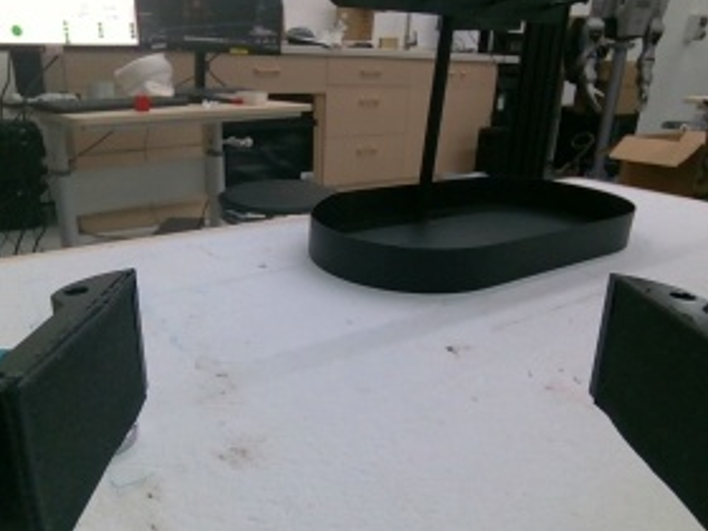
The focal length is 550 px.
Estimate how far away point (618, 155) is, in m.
2.17
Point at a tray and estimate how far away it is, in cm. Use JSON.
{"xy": [496, 246], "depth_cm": 34.5}
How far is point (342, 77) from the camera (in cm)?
287.4
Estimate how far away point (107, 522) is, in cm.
16.7
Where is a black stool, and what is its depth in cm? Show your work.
Pixel: (256, 201)
Edge pixels: (221, 205), (332, 190)
Apparent size = √((332 − 221)² + (205 − 190)²) = 112 px
Physical size ≈ 29.5 cm
Distance = focal length × physical size / apparent size = 550 × 29.5 / 112 = 144.9 cm
